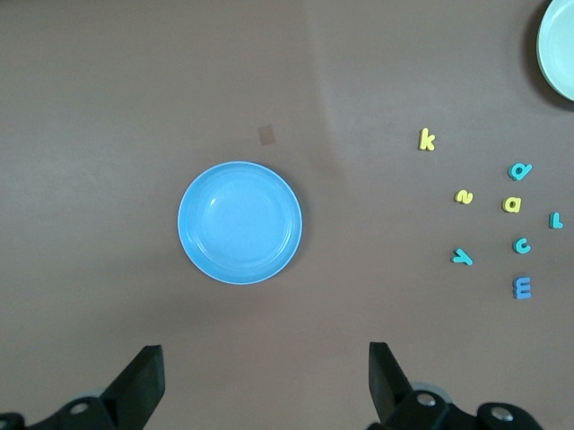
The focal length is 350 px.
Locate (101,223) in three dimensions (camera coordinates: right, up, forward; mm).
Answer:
(-314, -8, 577)

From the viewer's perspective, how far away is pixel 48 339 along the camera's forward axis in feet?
1.97

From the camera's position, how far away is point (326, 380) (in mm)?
608

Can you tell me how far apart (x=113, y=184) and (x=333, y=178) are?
362 millimetres

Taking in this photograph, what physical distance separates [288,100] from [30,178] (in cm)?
44.3

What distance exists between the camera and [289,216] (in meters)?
0.56

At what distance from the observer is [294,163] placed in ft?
1.85

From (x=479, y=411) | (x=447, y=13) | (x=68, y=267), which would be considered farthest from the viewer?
(x=68, y=267)

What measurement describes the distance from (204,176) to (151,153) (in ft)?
0.33

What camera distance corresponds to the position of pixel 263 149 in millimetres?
563

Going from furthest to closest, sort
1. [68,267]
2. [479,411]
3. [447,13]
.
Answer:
[68,267]
[447,13]
[479,411]

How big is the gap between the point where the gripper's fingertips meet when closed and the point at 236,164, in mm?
416

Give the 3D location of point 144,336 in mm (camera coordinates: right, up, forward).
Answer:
(-252, -204, 600)

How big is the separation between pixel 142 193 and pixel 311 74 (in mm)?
336

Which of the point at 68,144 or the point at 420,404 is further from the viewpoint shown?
the point at 68,144

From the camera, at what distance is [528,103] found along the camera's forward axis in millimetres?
555

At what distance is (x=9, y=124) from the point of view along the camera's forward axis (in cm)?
55.9

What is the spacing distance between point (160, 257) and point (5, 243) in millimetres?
262

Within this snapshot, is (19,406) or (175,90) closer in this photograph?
(175,90)

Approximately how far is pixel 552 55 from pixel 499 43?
8.1cm

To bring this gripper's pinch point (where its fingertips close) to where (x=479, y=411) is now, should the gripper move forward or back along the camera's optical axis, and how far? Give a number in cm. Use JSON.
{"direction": "back", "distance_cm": 6.6}

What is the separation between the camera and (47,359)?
604 millimetres

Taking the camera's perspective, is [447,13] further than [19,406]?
No

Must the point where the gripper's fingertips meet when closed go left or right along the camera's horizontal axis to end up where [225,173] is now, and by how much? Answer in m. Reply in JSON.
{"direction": "left", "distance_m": 0.092}

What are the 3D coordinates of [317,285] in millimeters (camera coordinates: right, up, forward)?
(46, -112, 588)

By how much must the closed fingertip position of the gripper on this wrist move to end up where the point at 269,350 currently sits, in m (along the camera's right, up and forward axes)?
(-0.025, -0.167, 0.438)

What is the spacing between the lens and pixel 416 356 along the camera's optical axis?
1.978ft
